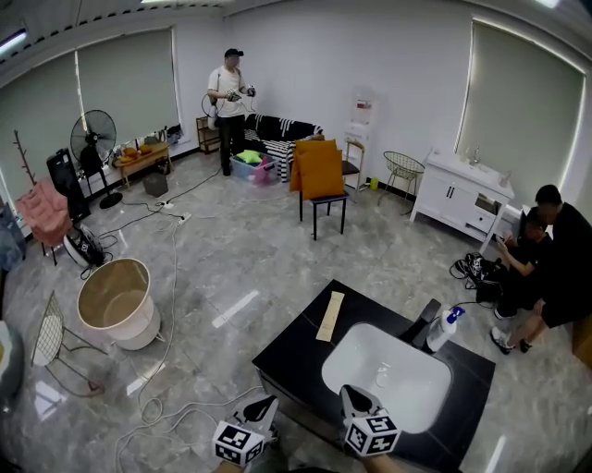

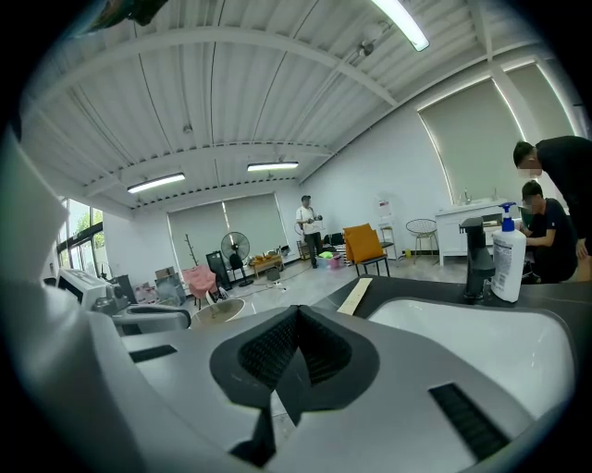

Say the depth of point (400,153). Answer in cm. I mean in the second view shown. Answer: 207
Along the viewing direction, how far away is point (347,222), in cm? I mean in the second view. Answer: 368
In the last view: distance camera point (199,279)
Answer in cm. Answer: 278
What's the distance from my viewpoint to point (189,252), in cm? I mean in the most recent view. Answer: 355
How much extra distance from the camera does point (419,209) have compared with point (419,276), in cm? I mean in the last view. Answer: 45
